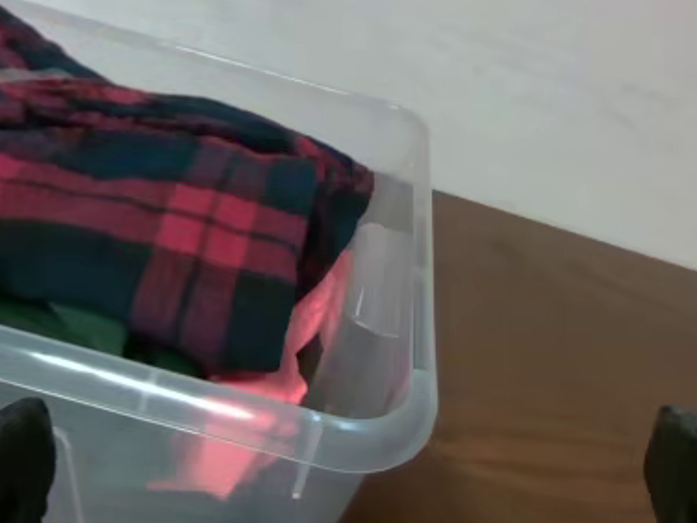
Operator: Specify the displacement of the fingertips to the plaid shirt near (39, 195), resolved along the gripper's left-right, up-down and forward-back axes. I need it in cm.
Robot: 10.0 to the left, 0.1 up, 10.8 forward
